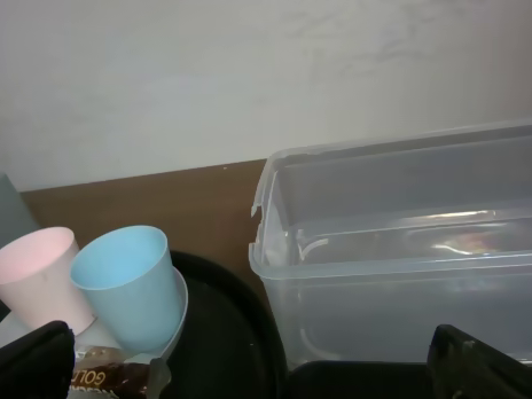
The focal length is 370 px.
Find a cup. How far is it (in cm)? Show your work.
Position in the image: (118, 256)
Opposite edges: (112, 231), (140, 351)
Span in pixels = sqrt((140 - 112)^2 + (351 - 231)^2) = 123 px
Real span: about 9.9 cm
Depth = focal length * real span / span in pixels = 370 * 9.9 / 123 = 29.8 cm
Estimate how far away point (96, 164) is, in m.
0.675
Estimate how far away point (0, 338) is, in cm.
33.1
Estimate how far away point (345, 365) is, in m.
0.236
